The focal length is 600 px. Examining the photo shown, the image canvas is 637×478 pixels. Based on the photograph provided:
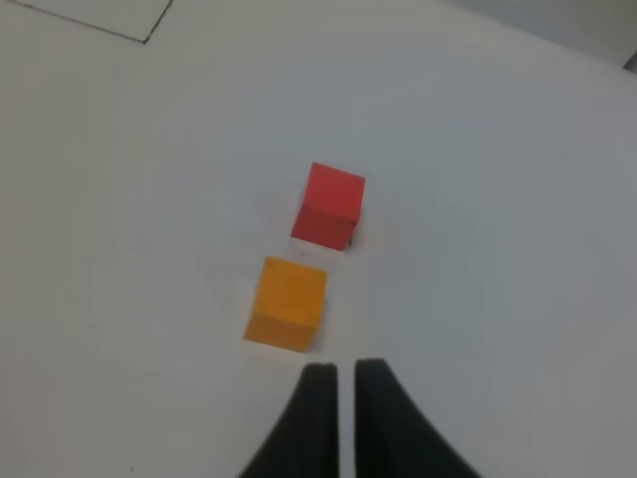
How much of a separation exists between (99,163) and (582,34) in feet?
1.79

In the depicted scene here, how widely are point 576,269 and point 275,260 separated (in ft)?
0.86

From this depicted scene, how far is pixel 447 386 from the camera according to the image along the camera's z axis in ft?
1.30

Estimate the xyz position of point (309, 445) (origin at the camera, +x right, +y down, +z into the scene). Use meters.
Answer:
(-0.002, 0.029, 0.086)

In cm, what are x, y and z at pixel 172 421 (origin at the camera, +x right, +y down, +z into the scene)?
(-8.1, 10.0, 33.6)

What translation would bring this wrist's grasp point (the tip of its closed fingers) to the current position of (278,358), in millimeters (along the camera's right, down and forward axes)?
(-29, 44, 254)

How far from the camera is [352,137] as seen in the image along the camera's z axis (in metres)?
0.51

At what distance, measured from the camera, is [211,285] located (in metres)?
0.39

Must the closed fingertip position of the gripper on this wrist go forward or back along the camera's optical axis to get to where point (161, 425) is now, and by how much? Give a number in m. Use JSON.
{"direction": "forward", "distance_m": 0.213}

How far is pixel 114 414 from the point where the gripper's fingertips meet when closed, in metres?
0.25

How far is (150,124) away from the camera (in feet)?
1.50

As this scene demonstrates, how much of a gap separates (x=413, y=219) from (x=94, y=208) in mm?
233

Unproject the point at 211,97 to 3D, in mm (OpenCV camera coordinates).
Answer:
(-88, -115, 489)

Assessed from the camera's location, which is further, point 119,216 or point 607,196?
point 607,196

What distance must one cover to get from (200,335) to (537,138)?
37.7 centimetres

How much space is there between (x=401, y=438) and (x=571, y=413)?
1.208 ft

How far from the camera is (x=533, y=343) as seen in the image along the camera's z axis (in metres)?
0.43

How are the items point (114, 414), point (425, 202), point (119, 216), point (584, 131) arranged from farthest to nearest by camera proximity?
point (584, 131) > point (425, 202) > point (119, 216) > point (114, 414)

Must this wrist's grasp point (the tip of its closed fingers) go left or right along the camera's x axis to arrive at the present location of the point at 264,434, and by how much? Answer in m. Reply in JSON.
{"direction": "left", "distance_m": 0.034}

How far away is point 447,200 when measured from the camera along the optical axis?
1.621 feet

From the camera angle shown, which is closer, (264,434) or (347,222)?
(264,434)

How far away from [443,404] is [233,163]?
22.7 cm

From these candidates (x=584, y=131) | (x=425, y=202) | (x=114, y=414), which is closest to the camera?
(x=114, y=414)

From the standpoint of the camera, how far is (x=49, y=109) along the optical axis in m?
0.44

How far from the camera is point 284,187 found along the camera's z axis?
0.46m

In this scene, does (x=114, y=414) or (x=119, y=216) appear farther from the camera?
(x=119, y=216)

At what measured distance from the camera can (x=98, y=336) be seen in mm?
352
